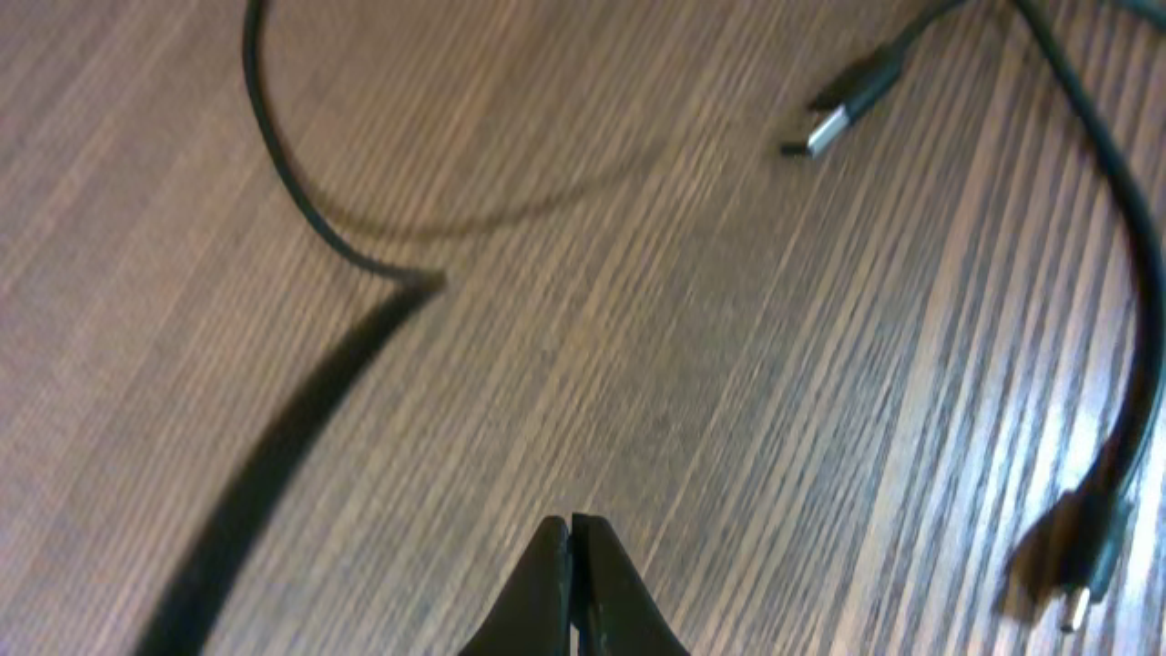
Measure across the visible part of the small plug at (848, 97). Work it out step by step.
True size ~ 4.0 cm
Opposite edges: (787, 154), (898, 51)
Size in the image = sqrt((898 - 787)**2 + (154 - 51)**2) = 151 px
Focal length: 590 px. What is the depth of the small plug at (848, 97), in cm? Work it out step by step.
Depth = focal length * true size / size in the image = 590 * 4.0 / 151 = 15.6 cm
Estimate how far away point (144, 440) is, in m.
0.14
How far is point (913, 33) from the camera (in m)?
0.15
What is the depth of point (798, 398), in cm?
13.1
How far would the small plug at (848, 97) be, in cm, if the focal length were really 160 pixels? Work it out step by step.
Depth = focal length * true size / size in the image = 160 * 4.0 / 151 = 4.2 cm
